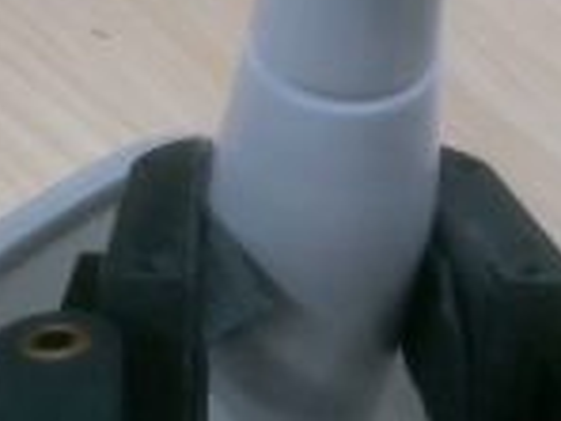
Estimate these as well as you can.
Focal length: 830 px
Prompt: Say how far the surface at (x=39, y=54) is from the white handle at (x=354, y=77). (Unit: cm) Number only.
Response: 26.3

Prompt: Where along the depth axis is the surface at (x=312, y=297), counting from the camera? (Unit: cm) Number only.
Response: 9.0

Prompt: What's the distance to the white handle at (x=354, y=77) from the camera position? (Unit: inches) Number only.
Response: 3.0

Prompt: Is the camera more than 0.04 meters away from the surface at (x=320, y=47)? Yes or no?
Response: yes

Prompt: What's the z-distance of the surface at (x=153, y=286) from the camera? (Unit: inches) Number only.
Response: 2.9

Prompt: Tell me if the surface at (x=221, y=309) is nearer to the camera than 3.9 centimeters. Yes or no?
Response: no

